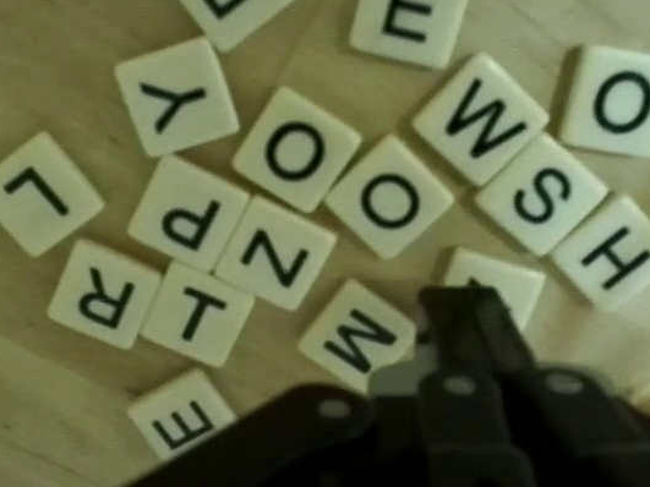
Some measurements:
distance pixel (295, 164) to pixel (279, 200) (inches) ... 0.4
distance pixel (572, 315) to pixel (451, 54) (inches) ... 2.4
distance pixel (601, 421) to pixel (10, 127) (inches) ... 4.7
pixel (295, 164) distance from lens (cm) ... 17.1
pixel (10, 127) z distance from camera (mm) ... 171
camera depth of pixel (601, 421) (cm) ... 12.0
